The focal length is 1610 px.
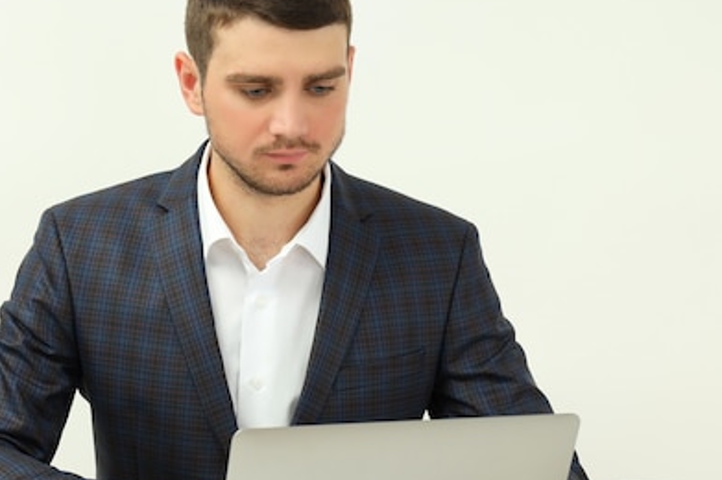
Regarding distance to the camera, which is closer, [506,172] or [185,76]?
[185,76]

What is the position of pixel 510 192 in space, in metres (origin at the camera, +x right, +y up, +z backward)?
(0.38, 0.12, -4.07)

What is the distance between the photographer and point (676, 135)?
414 centimetres

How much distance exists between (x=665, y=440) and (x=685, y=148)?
75 cm

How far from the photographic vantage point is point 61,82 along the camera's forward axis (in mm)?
3901

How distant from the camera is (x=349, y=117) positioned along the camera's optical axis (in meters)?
4.01

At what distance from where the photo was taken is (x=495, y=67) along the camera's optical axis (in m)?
4.06

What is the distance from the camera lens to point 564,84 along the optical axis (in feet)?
13.4

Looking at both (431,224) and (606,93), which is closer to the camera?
(431,224)

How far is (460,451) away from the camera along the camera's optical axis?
1.68 metres

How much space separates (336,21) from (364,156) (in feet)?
5.66

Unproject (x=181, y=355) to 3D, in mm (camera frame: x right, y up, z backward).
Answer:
(-276, -178, -2475)

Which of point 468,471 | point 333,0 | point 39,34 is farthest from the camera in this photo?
point 39,34

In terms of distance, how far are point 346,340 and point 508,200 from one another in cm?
165

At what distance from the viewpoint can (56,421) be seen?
2.47 meters

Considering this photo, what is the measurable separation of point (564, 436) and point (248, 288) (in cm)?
87

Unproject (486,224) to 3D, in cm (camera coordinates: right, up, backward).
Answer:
(31, 4, -406)

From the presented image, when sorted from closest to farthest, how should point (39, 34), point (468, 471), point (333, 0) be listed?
1. point (468, 471)
2. point (333, 0)
3. point (39, 34)

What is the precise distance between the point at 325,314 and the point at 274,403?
6.3 inches

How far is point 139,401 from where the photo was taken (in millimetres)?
2513

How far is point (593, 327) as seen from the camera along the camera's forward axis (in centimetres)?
411

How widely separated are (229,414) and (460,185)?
1713 millimetres

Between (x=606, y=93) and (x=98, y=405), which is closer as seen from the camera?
(x=98, y=405)
